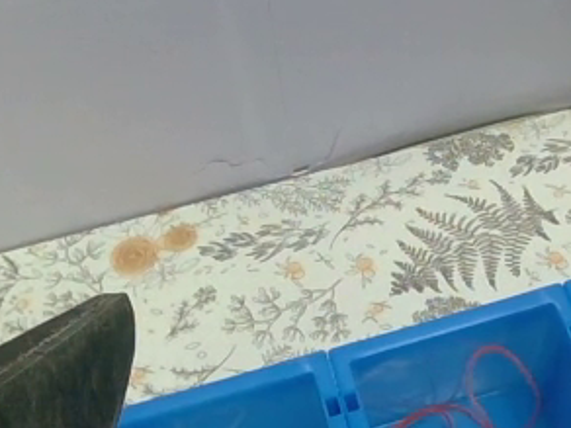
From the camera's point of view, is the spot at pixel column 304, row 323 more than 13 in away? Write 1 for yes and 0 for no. 1
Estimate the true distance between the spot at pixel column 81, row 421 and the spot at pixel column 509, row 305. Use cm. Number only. 37.5
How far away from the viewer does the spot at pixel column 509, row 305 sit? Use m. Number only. 0.459
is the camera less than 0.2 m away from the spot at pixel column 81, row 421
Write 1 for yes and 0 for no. 1
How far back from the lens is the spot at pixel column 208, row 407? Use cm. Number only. 45.5
